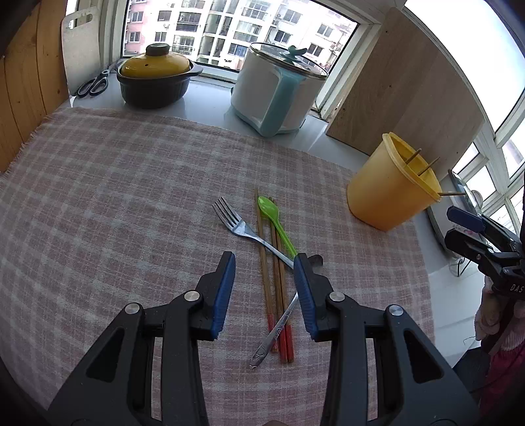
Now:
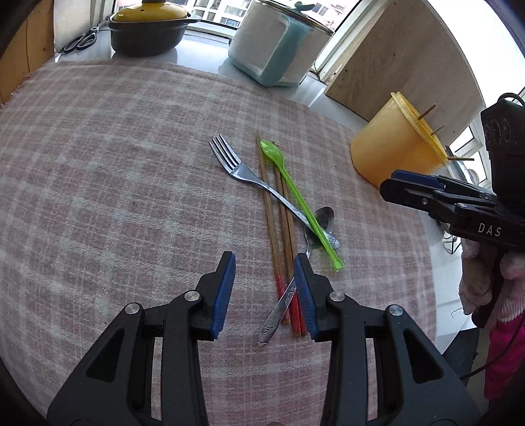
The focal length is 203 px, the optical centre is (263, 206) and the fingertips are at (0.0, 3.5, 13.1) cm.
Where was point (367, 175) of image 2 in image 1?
[362, 217]
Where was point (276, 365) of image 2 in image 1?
[266, 384]
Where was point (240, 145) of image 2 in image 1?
[241, 202]
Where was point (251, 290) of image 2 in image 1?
[247, 325]
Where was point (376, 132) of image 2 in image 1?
[367, 177]
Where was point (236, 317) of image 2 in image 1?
[234, 345]
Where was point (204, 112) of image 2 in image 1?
[208, 171]
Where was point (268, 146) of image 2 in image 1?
[265, 202]
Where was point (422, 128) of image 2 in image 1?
[409, 171]
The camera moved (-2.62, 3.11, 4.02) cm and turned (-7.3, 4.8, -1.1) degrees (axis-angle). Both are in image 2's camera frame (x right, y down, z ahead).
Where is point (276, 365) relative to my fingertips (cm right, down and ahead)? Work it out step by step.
Same point in image 1: (266, 384)
Lens distortion: too large to triangulate
Estimated depth ≈ 13.7 cm
Right of the camera ≈ 1.1 cm
Down from the camera ≈ 14.0 cm
From the fingertips = (right, down, depth) - fingertips = (1.1, 14.0, 13.7) - (0.0, 3.5, 13.1) = (1.1, 10.5, 0.6) cm
Is that point where the fingertips would close? no
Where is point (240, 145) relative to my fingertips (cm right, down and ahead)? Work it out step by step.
Same point in image 1: (241, 202)
Lens distortion: too large to triangulate
Estimated depth ≈ 22.8 cm
Right of the camera ≈ -2.7 cm
Down from the camera ≈ -7.2 cm
From the fingertips = (right, down, depth) - fingertips = (-2.7, -7.2, 22.8) - (0.0, 3.5, 13.1) = (-2.7, -10.7, 9.7) cm
Is that point where the fingertips would close? no
